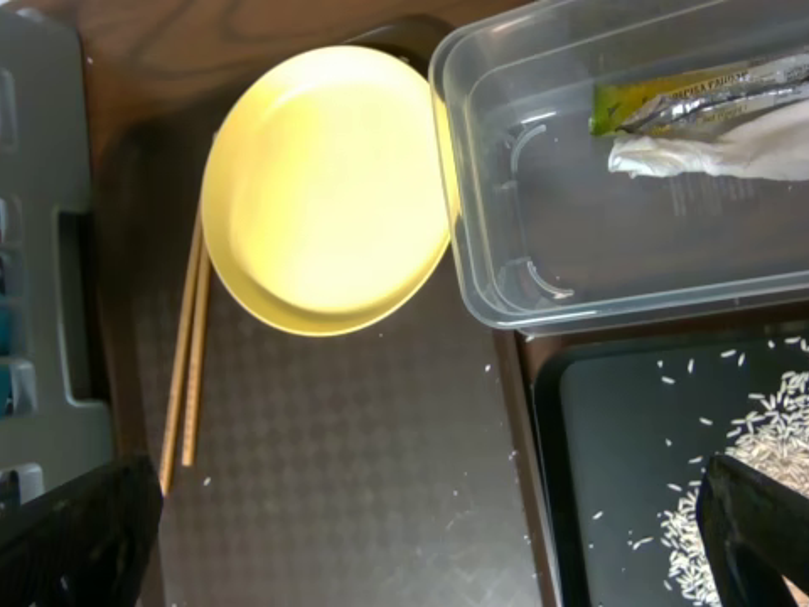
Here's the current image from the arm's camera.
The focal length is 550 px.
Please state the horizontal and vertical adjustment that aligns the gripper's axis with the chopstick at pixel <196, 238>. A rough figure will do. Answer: Left by 17 cm; down by 5 cm
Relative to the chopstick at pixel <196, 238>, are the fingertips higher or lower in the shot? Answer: Lower
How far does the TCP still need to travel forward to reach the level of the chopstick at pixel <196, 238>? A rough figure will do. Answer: Approximately 31 cm
